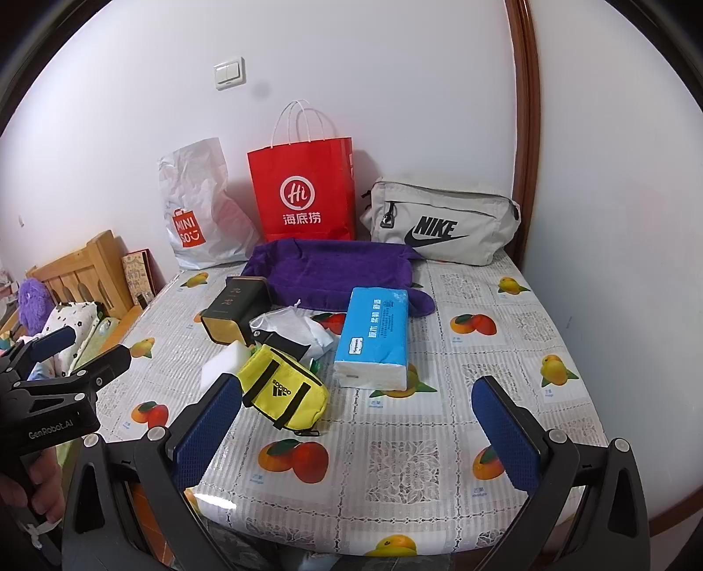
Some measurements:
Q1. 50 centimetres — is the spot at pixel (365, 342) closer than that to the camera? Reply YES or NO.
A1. YES

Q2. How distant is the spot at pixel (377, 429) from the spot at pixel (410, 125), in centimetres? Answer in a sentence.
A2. A straight line from the spot at pixel (410, 125) to the spot at pixel (377, 429) would be 68.4 centimetres long.

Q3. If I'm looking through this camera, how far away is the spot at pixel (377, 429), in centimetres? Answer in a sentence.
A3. Measured from the camera, the spot at pixel (377, 429) is 29.4 centimetres away.

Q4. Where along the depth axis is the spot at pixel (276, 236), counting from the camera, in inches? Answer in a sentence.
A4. The range from the camera to the spot at pixel (276, 236) is 26.1 inches.

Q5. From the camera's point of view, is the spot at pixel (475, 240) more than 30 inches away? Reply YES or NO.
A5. NO

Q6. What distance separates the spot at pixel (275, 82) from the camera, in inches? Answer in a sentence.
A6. The distance between the lens and the spot at pixel (275, 82) is 20.4 inches.

